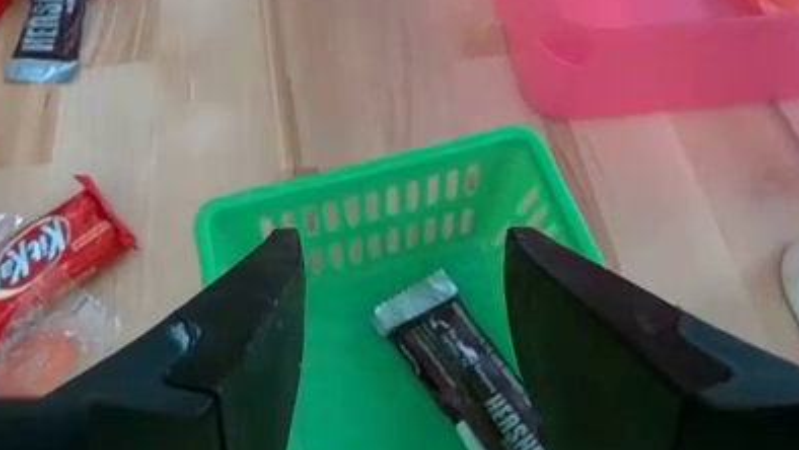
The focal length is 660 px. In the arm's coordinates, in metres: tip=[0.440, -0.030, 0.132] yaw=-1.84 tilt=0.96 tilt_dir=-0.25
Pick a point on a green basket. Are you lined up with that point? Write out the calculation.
Green basket: pixel (382, 226)
Going straight down, the gripper lands at: (400, 434)
Gap right in the picture: about -0.005 m
Gap up in the picture: about 0.062 m
Picture right, in the arm's axes = (cos(yaw), sin(yaw)) = (cos(-1.84), sin(-1.84)) = (-0.266, -0.964)
Picture up, in the arm's axes = (-sin(yaw), cos(yaw)) = (0.964, -0.266)
Move = gap right * picture right + gap up * picture up = -0.005 * (-0.266, -0.964) + 0.062 * (0.964, -0.266) = (0.061, -0.012) m
Target = tip + move = (0.440, -0.030) + (0.061, -0.012) = (0.501, -0.042) m
Distance to move = sqrt(0.061^2 + (-0.012)^2) = 0.062 m
Lined up (within 0.02 m)? 0.062 >= 0.02, so no
